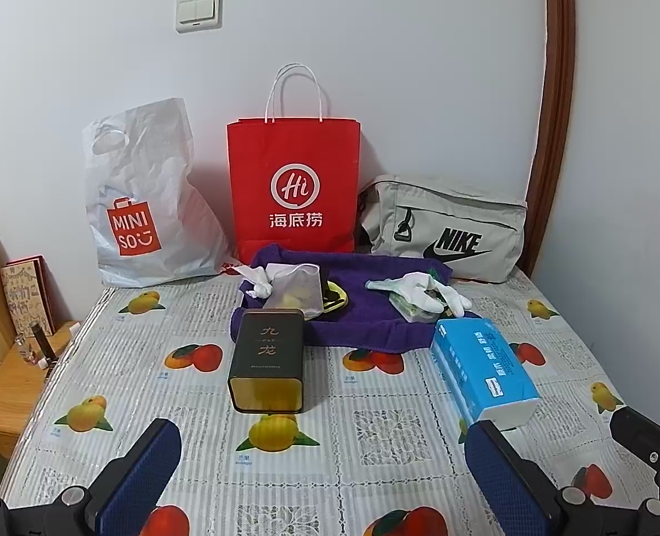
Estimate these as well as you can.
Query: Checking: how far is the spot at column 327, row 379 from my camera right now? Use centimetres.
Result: 42
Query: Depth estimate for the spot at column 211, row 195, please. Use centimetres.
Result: 70
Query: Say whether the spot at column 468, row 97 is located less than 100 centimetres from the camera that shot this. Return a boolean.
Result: True
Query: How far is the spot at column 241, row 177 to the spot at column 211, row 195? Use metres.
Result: 0.15
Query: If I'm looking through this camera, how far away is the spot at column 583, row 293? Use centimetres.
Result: 64
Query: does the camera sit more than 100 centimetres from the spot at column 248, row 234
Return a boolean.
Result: False
